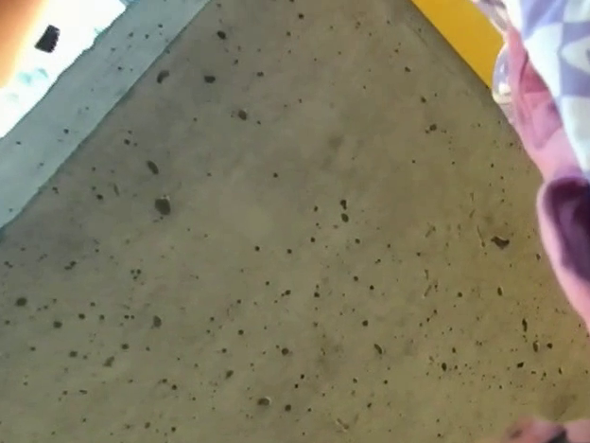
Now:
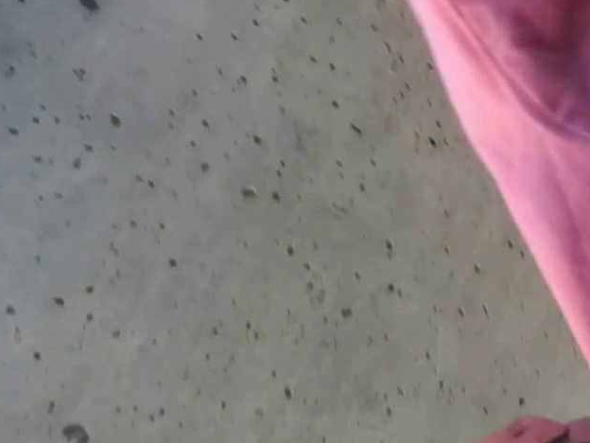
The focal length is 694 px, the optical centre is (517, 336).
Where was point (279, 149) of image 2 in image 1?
[303, 365]
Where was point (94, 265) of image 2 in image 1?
out of view
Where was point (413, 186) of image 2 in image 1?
[416, 410]
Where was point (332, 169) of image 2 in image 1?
[346, 389]
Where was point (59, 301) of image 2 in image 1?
out of view
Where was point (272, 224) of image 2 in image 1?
[277, 437]
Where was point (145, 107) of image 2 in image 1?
[189, 316]
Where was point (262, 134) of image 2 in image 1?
[291, 351]
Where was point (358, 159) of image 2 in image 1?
[373, 381]
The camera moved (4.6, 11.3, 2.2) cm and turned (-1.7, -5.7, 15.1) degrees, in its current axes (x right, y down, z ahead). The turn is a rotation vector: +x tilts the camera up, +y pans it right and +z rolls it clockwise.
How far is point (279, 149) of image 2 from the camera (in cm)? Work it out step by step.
In image 1: (303, 365)
Lens distortion: small
Without the rotation = (303, 365) rotated by (1.7, 5.7, -15.1) degrees = (388, 389)
Disparity in y = 389 − 149 = 240 px
Pixels from centre = 389 − 336 = 53 px
Depth = (focal length × move down − pixels from centre × move ahead) / disparity = (694 × 11.3 − 53 × 2.2) / 240 = (7842.2 − 116.6) / 240 = 7725.6 / 240 = 32.2 cm
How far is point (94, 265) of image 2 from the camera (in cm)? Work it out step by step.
In image 1: out of view, so can't triangulate
Depth ≈ 28.3 cm
